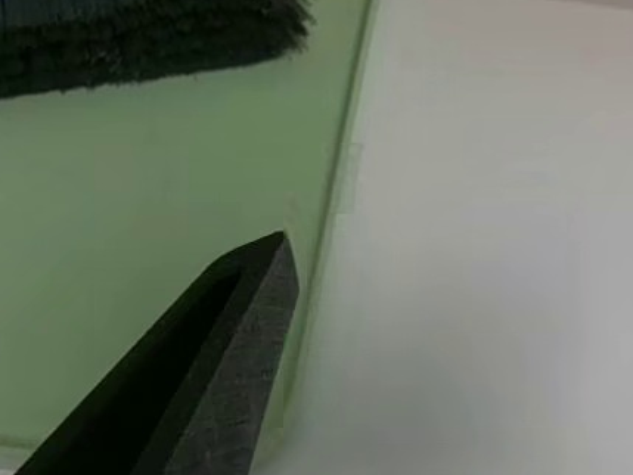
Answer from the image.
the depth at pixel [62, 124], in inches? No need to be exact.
16 inches

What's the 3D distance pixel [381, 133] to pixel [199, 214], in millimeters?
77 millimeters

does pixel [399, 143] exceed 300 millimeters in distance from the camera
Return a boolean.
true

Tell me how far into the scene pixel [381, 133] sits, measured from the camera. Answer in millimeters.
397 millimeters

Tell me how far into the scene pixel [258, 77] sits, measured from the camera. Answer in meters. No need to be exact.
0.41 meters

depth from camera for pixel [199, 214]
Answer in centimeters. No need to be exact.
39 centimeters

